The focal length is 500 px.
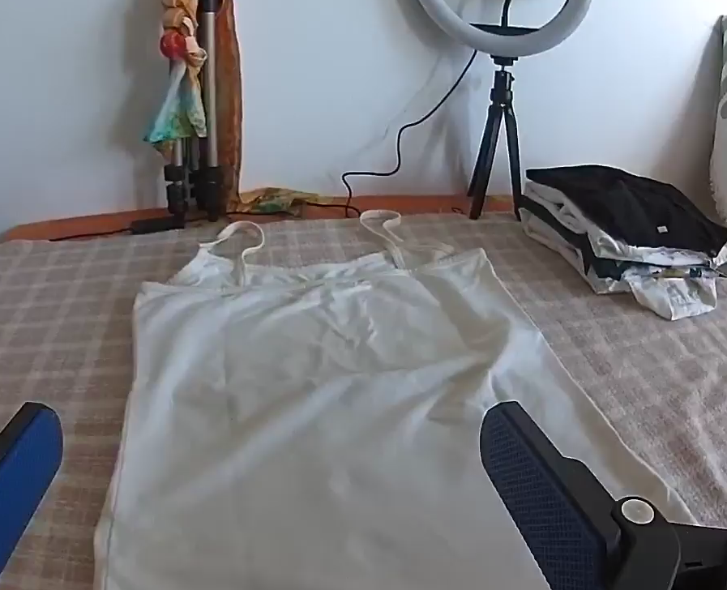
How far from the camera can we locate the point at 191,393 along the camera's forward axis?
0.35 m

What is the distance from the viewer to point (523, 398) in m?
0.37

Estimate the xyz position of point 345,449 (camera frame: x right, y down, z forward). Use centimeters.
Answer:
(-0.9, 10.3, 32.2)

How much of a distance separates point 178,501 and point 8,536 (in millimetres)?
226

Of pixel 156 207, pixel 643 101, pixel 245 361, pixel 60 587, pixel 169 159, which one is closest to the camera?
pixel 60 587

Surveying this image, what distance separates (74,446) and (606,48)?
0.90 metres

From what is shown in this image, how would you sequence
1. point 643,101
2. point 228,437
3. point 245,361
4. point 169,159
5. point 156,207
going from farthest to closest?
point 643,101 > point 156,207 > point 169,159 > point 245,361 > point 228,437

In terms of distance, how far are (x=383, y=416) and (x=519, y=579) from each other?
0.15 meters

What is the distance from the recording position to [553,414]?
35.8 centimetres

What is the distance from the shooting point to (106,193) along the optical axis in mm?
618

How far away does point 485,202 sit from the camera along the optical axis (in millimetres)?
733

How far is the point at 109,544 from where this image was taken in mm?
237

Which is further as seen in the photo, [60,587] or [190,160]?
[190,160]

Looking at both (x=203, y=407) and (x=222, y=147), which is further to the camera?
(x=222, y=147)

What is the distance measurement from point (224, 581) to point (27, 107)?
2.043ft

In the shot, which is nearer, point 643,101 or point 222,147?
point 222,147

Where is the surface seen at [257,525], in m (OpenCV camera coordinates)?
(-0.057, 0.137, 0.266)

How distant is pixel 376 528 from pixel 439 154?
575mm

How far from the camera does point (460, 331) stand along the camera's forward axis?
44.5 centimetres

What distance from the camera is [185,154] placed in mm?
574

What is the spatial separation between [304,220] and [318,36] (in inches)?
9.60

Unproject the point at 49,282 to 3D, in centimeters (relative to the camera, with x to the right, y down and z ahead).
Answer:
(-34.4, -1.0, 46.9)

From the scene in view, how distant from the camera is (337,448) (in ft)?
1.06
